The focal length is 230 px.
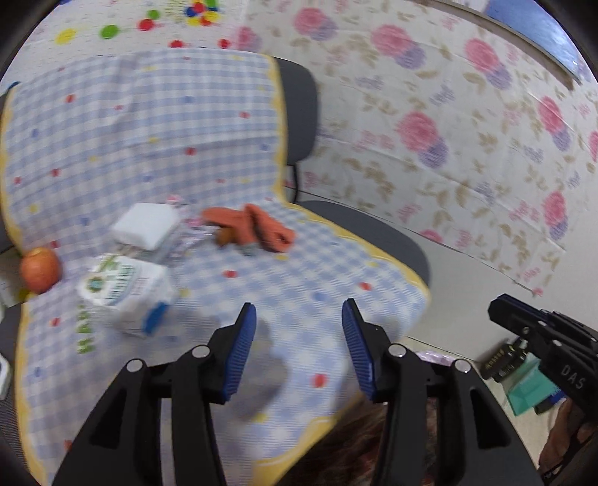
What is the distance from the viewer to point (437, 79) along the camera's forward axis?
38.0 cm

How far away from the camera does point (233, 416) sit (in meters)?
0.149

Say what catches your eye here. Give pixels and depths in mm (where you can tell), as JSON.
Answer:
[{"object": "white block", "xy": [144, 226], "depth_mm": 268}, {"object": "white milk carton", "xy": [123, 292], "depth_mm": 171}, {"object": "red apple", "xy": [39, 269]}, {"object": "checked cloth", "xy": [299, 284], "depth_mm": 286}]

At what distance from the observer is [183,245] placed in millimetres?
272

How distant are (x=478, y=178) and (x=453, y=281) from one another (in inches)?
13.07

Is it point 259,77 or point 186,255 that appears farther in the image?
point 259,77

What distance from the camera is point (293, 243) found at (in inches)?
14.63

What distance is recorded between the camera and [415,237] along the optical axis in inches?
24.42

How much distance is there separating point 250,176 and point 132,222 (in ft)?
0.856

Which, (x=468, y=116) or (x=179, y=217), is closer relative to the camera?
(x=179, y=217)

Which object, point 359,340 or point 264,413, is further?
point 264,413

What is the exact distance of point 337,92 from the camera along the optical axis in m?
0.523

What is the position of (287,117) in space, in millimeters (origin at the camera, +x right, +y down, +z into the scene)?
(-24, -297, 444)

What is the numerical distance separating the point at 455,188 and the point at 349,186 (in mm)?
311

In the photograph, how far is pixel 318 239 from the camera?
0.389 metres

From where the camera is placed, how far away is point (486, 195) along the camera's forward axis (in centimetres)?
45.9

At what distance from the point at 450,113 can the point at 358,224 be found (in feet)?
1.319

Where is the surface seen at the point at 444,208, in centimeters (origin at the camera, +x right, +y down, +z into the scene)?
(40.5, -12.2, 53.8)
